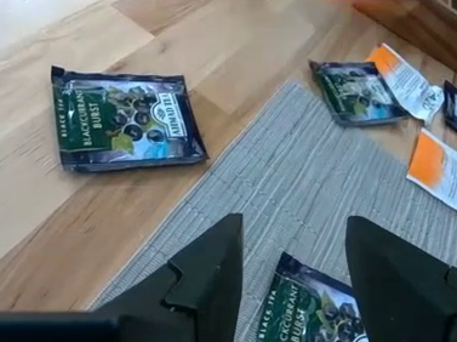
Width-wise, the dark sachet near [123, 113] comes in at 7.2 cm.
